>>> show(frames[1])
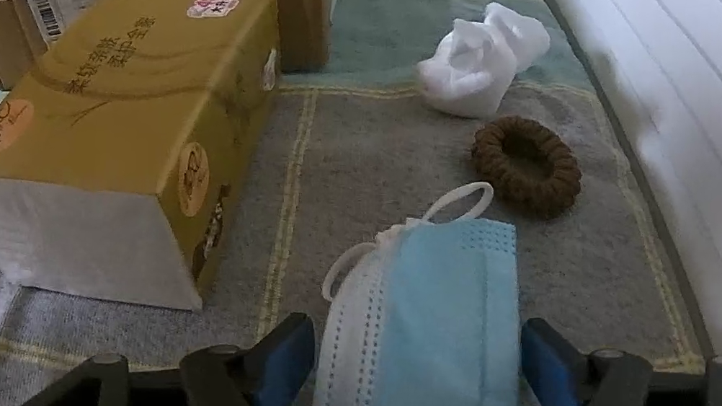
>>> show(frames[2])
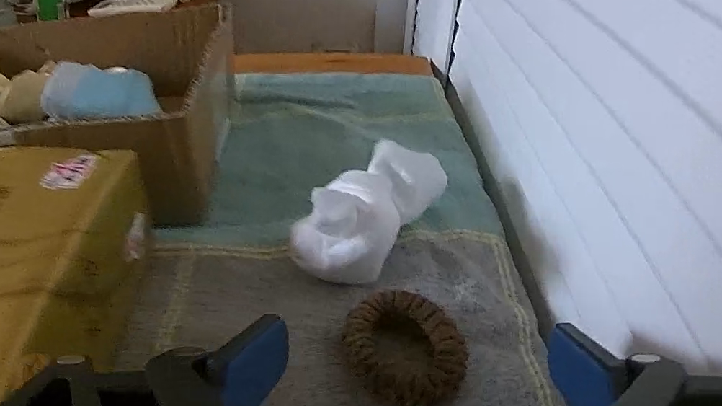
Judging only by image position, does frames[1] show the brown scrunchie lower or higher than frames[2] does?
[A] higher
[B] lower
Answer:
[A] higher
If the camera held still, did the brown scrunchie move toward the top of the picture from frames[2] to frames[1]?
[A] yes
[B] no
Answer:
[A] yes
